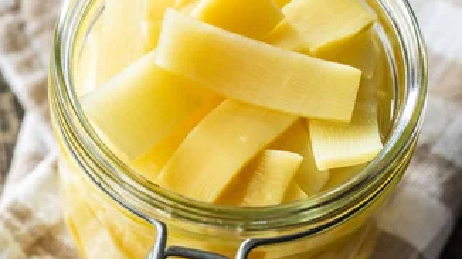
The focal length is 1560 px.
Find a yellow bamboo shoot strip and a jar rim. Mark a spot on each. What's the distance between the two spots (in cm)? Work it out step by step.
Yellow bamboo shoot strip: at (255, 70), depth: about 38.6 cm
Jar rim: at (223, 214), depth: about 37.7 cm
Offset across the image: about 3.6 cm
Depth offset = 38.6 - 37.7 = 0.9 cm
Straight-line distance = sqrt(offset across the image^2 + depth offset^2) = sqrt(3.6^2 + 0.9^2) = 3.7 cm
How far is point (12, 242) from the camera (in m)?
0.453
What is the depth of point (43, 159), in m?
0.482
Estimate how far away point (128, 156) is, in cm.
38.8
